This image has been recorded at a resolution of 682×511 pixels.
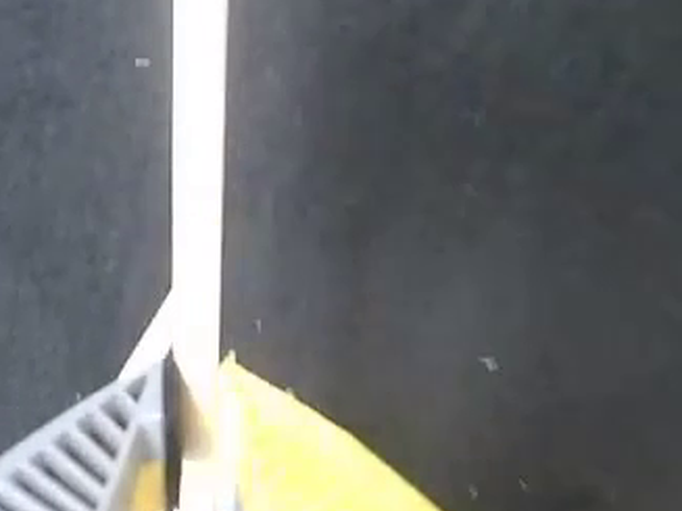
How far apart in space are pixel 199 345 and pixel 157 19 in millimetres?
68

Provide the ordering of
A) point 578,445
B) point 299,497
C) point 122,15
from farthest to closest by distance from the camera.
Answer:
point 578,445 → point 122,15 → point 299,497

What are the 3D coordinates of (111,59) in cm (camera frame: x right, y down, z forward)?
(-4.0, -3.4, 16.3)

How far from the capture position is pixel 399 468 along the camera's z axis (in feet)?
0.637

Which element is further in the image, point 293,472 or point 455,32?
point 455,32

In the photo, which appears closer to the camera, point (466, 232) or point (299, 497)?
point (299, 497)

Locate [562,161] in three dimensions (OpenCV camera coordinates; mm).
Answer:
(40, -17, 179)

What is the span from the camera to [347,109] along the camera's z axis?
0.562ft

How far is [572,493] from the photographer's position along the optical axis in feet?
0.658

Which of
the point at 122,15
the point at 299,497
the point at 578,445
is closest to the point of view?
the point at 299,497

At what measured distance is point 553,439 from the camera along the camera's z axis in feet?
0.645

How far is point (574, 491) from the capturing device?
20.1cm

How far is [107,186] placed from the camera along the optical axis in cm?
16.9

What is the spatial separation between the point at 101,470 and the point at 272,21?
8.9cm

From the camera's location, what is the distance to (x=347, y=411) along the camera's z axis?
18.9 cm

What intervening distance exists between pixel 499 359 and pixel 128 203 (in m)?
0.078

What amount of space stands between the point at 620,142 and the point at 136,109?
8.8 centimetres

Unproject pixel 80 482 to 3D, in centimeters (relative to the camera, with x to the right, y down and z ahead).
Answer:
(-2.9, 2.5, 10.2)

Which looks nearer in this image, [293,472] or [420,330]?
[293,472]

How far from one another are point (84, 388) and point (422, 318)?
2.63 inches

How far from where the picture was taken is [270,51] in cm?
16.6

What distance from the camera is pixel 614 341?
0.192m

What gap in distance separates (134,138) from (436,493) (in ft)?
0.308
